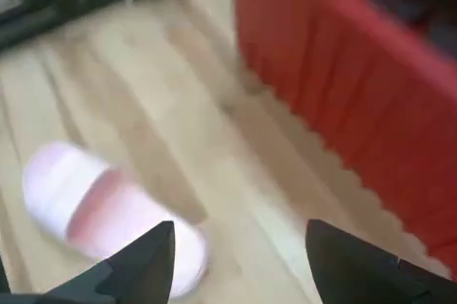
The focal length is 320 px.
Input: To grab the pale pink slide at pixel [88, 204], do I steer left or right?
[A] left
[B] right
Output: A
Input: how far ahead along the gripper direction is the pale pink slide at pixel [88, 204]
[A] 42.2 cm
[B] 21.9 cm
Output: B
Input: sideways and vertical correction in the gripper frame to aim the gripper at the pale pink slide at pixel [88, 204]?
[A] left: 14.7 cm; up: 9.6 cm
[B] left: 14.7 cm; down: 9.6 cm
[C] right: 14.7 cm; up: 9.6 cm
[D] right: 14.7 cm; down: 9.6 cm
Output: B
